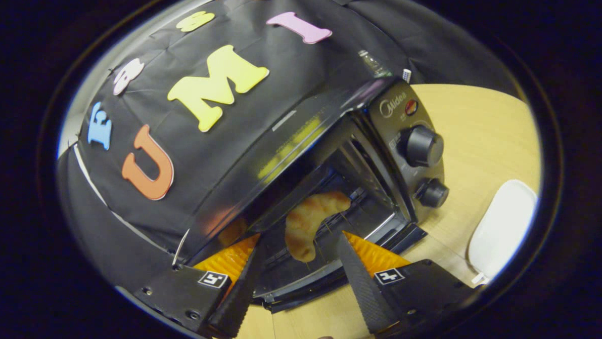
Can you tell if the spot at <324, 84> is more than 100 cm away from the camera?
no
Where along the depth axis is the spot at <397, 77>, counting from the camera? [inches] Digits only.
3.5
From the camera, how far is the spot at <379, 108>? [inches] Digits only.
3.7
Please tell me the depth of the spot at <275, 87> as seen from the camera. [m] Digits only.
0.519
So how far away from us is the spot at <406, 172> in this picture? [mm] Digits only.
122
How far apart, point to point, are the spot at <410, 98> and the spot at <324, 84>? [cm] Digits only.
53.9
